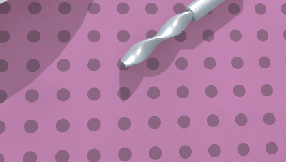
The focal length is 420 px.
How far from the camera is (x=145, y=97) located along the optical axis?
214 mm

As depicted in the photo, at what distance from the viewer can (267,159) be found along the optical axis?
8.34 inches

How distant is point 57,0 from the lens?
0.219m

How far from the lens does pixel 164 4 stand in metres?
0.222

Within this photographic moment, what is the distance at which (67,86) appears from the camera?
0.699 feet

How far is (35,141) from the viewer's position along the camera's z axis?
20.8 centimetres

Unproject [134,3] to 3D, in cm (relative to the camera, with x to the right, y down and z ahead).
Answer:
(-0.4, -4.1, 22.1)

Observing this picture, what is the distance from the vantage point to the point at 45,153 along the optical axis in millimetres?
208

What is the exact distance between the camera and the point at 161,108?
8.40 inches

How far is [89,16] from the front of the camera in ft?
0.718
